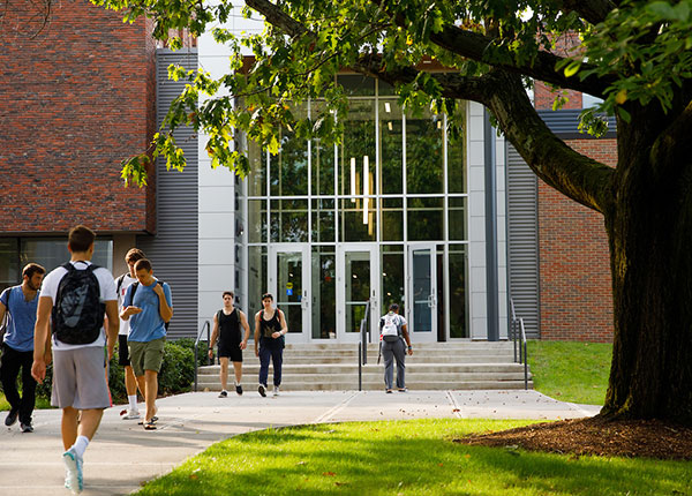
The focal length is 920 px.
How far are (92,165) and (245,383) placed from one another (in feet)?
26.0

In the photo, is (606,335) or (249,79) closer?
(249,79)

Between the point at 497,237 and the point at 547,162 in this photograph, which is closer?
the point at 547,162

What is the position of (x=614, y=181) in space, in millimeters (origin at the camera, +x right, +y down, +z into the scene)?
(2522, -624, 8633)

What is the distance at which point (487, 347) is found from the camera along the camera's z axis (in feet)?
74.2

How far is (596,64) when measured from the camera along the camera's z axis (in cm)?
517

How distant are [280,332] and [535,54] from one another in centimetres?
886

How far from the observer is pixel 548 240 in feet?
82.8

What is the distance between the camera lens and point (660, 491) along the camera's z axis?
246 inches

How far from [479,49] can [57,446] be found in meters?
5.33

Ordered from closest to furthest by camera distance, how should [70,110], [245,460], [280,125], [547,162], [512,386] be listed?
[245,460] → [547,162] → [280,125] → [512,386] → [70,110]

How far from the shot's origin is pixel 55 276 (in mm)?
6500

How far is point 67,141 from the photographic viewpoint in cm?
2358

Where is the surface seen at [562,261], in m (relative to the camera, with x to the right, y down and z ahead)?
(5.92, 0.36, 25.11)

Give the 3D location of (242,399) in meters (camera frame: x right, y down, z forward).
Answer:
(-1.74, 2.55, 15.44)

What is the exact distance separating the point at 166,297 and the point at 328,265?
1526cm

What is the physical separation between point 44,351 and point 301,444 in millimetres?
2825

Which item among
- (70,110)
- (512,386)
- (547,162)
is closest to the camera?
(547,162)

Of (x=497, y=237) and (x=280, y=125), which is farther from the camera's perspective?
(x=497, y=237)

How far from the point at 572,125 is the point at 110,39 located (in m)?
12.7

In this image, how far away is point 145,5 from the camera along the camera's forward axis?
1176cm

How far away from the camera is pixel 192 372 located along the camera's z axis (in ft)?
63.9

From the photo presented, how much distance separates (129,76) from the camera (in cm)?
2381
